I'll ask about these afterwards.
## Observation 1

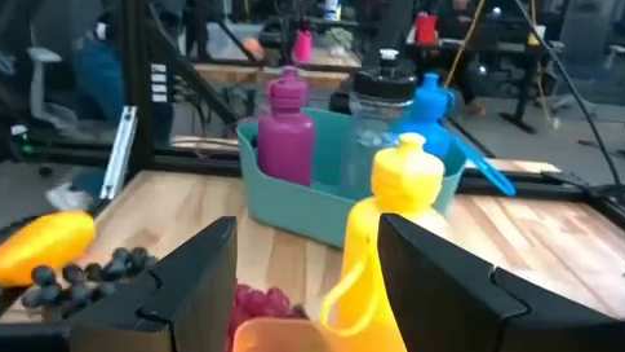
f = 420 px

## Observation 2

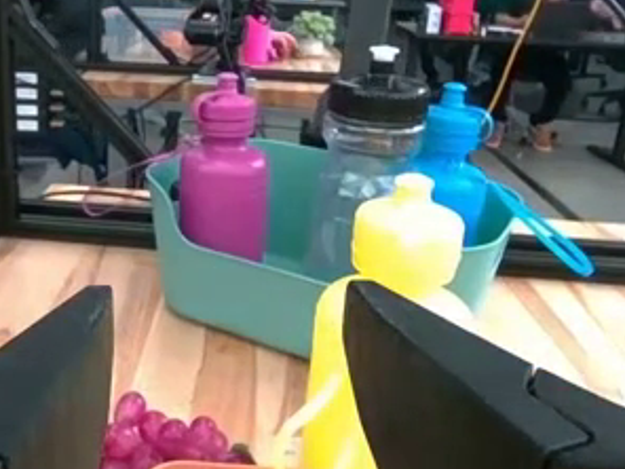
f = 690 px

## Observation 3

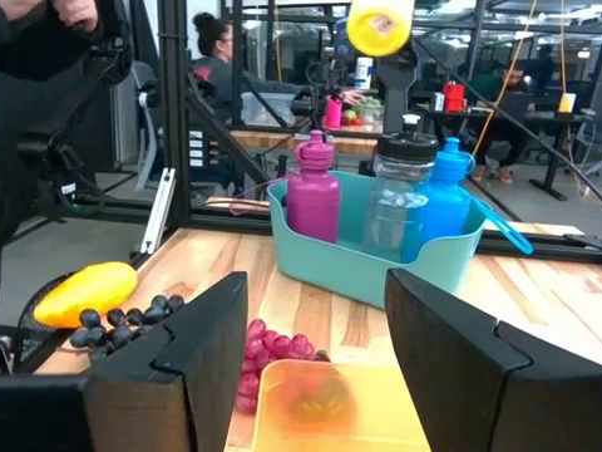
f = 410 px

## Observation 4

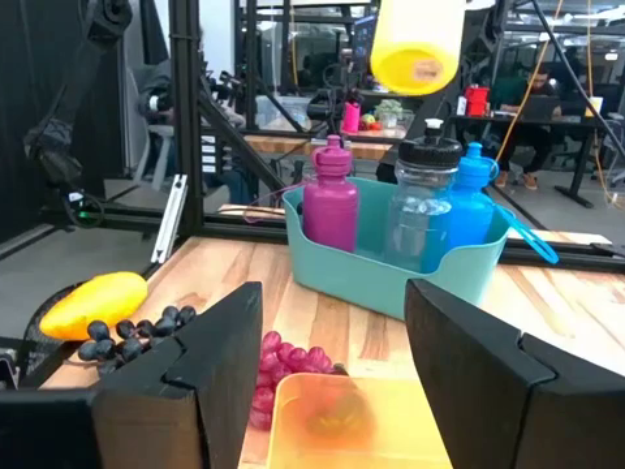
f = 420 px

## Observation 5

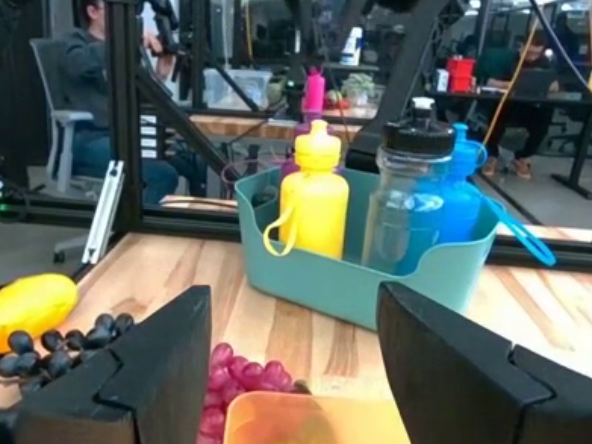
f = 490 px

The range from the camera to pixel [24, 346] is 37 cm.
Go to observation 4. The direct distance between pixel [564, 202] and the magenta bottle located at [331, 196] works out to 407 cm.
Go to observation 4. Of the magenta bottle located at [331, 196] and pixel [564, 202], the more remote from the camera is pixel [564, 202].
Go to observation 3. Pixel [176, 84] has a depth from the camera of 63 cm.
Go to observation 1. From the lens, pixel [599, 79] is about 470 cm away.
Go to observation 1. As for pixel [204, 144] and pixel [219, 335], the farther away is pixel [204, 144].
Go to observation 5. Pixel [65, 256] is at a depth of 246 cm.
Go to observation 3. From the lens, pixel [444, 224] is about 51 cm away.
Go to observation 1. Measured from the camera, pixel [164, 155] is 70 cm away.
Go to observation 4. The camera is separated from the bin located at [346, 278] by 52 cm.
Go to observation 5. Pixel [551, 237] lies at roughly 78 cm from the camera.
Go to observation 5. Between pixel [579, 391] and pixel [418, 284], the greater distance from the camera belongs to pixel [418, 284].
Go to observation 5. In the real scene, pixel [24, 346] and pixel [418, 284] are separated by 34 cm, point to point.
